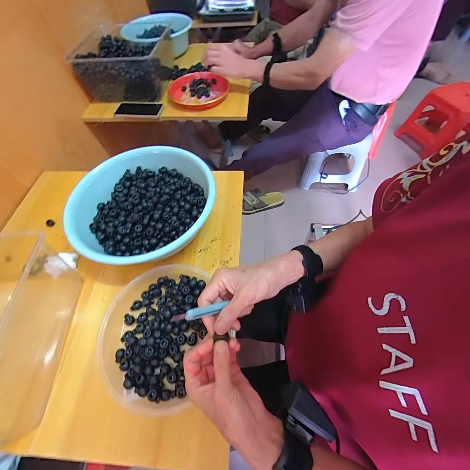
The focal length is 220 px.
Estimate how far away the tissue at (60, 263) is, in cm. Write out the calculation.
Opposite edges: (43, 269), (78, 257)
Real size: about 7.8 cm
Apparent size = sqrt((78 - 43)^2 + (269 - 257)^2) = 37 px
Depth = focal length * real size / apparent size = 220 * 7.8 / 37 = 46.4 cm
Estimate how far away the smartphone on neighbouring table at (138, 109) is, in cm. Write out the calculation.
Opposite edges: (116, 109), (161, 110)
Real size: about 15.8 cm
Apparent size = sqrt((161 - 116)^2 + (110 - 109)^2) = 45 px
Depth = focal length * real size / apparent size = 220 * 15.8 / 45 = 77.2 cm
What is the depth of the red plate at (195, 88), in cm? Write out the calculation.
Opposite edges: (168, 90), (229, 90)
Real size: about 21.7 cm
Apparent size = 229 - 168 = 61 px
Depth = focal length * real size / apparent size = 220 * 21.7 / 61 = 78.3 cm
